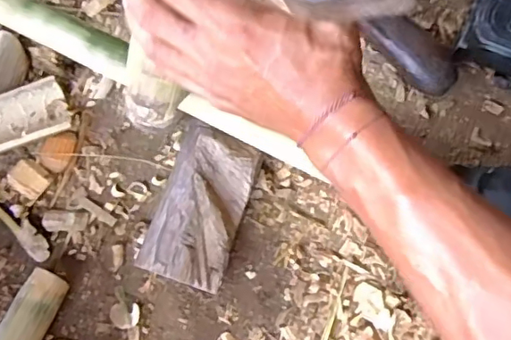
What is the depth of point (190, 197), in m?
0.465
